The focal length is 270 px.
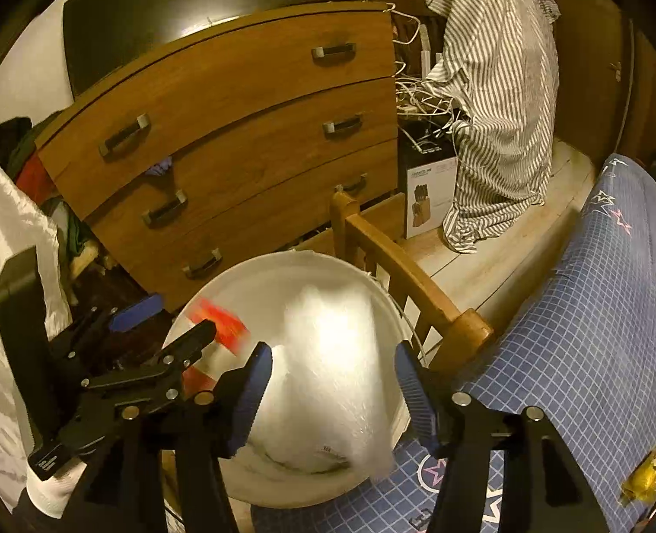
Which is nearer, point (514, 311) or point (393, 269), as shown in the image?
point (393, 269)

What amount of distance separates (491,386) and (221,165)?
1.779ft

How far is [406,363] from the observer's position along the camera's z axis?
10.3 cm

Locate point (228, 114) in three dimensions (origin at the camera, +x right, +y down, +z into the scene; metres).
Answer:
(-0.178, -0.273, 0.400)

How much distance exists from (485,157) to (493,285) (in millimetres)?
441

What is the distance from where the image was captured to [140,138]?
34.4cm

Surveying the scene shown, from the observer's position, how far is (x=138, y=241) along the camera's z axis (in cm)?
46.8

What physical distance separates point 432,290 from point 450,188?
0.669m

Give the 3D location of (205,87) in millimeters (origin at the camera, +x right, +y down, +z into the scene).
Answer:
(-208, -304, 343)

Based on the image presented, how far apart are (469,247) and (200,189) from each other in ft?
2.999

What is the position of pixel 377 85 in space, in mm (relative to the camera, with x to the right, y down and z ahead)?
(101, -383, 463)

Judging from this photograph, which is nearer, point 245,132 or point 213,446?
point 213,446

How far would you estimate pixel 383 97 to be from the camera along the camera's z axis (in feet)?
1.603

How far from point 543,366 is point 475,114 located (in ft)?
2.607

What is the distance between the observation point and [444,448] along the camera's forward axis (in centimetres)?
5.9

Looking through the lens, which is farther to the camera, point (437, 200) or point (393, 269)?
point (437, 200)

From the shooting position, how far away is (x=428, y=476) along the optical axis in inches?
6.44

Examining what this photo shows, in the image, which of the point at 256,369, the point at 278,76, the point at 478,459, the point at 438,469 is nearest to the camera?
the point at 478,459

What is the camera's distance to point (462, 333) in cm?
21.7

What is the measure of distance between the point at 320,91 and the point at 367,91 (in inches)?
4.03

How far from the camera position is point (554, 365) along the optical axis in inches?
7.38

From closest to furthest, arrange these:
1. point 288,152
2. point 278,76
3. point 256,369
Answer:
1. point 256,369
2. point 278,76
3. point 288,152

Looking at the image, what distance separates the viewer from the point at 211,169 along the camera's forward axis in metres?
0.458
